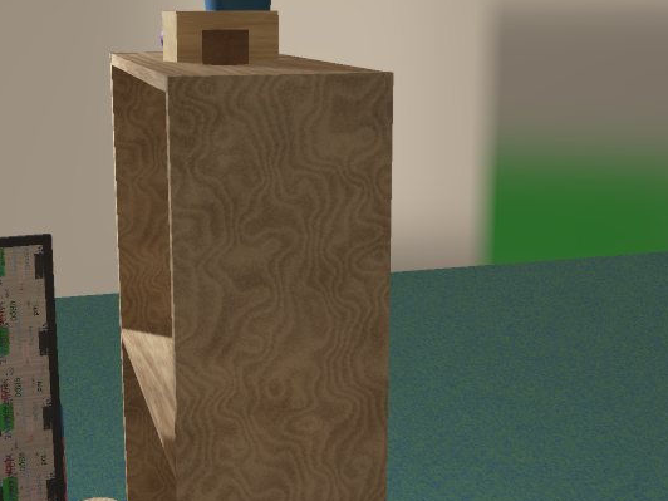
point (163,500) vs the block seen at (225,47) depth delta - 37.5 cm
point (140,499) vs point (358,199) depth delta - 45.8 cm
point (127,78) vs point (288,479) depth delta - 31.6 cm
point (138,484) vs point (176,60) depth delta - 30.7 cm
